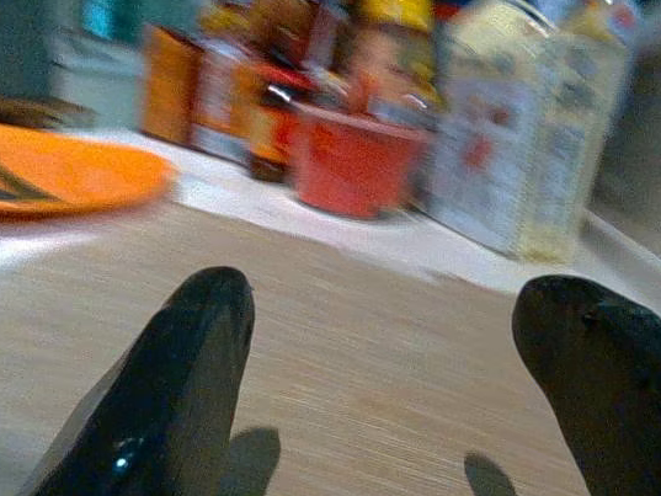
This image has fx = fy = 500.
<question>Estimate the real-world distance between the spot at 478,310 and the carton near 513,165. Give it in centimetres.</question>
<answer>About 17.5 centimeters.</answer>
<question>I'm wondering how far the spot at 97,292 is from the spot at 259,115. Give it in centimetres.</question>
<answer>Close to 31.5 centimeters.</answer>
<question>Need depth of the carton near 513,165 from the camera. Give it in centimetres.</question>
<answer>Approximately 41.1 centimeters.</answer>
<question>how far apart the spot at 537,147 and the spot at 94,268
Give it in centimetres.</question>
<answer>Around 32.9 centimeters, point to point.</answer>
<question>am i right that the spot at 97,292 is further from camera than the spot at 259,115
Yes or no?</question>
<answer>no</answer>
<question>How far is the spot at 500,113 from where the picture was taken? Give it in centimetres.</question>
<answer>That's 41.8 centimeters.</answer>
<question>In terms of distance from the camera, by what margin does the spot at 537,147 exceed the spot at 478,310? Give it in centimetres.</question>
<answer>10.0 centimeters.</answer>
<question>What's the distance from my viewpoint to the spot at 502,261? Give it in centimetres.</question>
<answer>About 41.0 centimeters from the camera.</answer>
